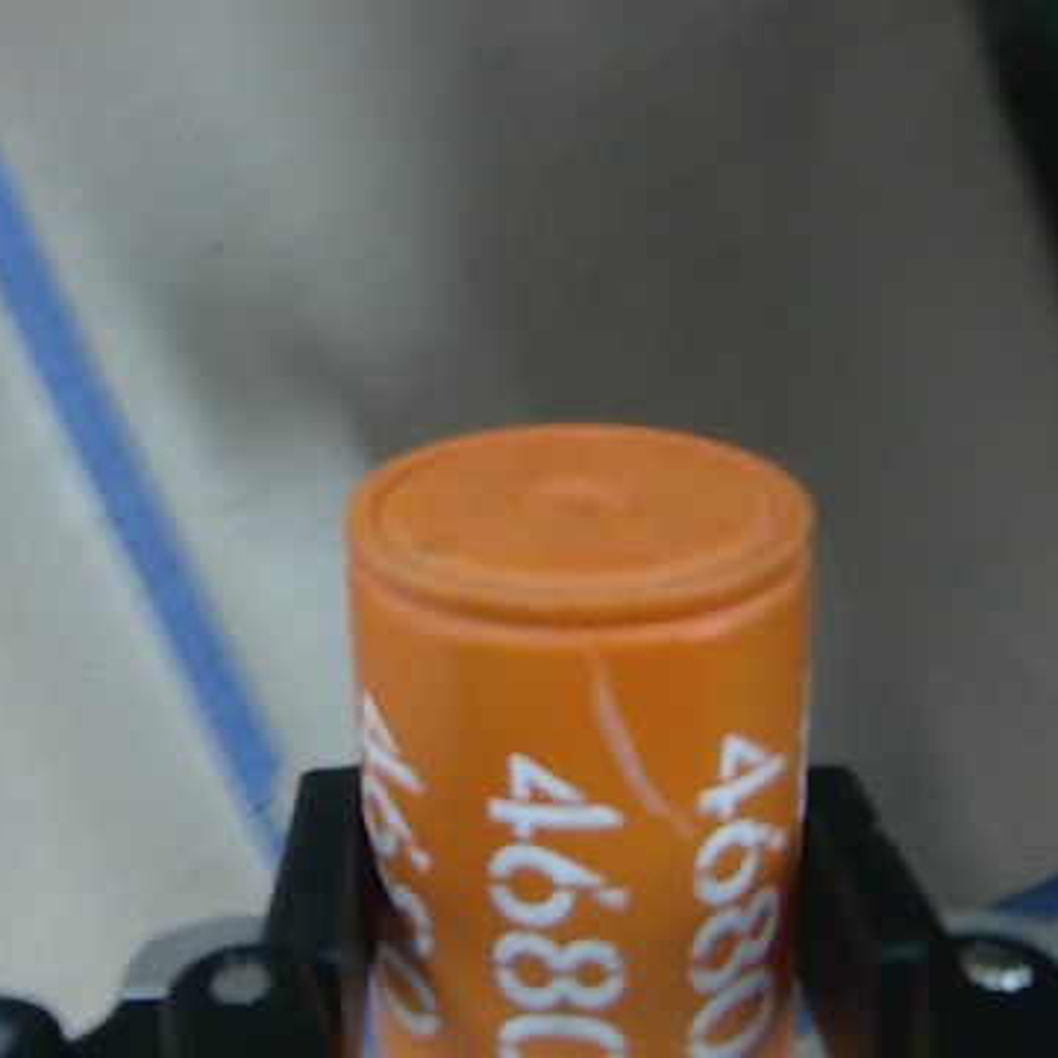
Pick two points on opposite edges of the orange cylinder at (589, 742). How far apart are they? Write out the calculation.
Physical size ≈ 4.2 cm
Opposite edges: (362, 742), (803, 742)
Size in pixels = 803 - 362 = 441 px
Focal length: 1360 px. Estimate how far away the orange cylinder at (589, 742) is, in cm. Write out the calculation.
Depth = focal length * physical size / size in pixels = 1360 * 4.2 / 441 = 13.0 cm
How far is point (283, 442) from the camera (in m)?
0.239
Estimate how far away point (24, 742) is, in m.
0.245
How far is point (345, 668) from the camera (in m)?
0.247
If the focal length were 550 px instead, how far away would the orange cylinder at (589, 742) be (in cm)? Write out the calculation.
Depth = focal length * physical size / size in pixels = 550 * 4.2 / 441 = 5.2 cm
